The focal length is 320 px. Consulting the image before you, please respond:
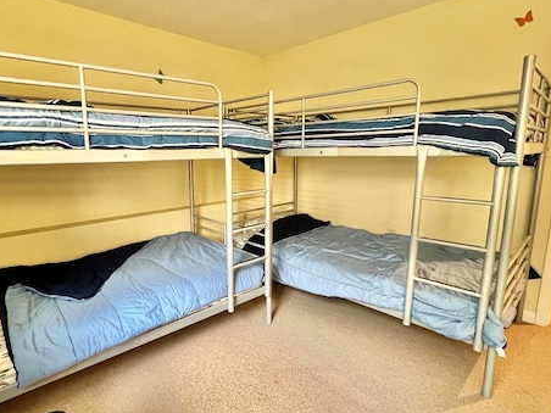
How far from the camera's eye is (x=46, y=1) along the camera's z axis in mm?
2233

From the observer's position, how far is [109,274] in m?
2.19

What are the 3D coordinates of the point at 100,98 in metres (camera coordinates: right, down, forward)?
(-1.55, -0.96, 2.60)

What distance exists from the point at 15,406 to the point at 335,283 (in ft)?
7.05

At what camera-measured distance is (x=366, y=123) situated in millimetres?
2307

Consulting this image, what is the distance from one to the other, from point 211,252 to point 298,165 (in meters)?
1.81

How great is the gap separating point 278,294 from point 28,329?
2151mm

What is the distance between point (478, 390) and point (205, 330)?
1.77 meters

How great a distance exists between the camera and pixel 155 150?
5.59 ft

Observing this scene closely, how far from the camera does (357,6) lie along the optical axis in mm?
2850

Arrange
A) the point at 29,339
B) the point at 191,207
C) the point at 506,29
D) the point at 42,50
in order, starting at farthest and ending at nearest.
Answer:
1. the point at 191,207
2. the point at 506,29
3. the point at 42,50
4. the point at 29,339

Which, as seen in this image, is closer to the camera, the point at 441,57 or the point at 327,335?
the point at 327,335

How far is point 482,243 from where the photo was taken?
302 centimetres

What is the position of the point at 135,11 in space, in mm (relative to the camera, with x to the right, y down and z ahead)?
(-1209, -1681, 2571)

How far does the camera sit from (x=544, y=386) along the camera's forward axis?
2131mm

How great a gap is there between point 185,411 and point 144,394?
291 millimetres

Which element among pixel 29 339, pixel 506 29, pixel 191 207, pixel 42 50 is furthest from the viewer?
pixel 191 207

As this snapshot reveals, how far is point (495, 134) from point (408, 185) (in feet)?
5.03

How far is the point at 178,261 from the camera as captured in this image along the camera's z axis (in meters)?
2.49

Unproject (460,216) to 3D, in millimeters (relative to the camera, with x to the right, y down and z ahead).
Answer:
(1598, 84, 3084)

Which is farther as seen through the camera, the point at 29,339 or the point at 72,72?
the point at 72,72

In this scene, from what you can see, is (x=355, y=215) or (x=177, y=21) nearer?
(x=177, y=21)

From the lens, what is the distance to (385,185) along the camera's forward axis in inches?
135
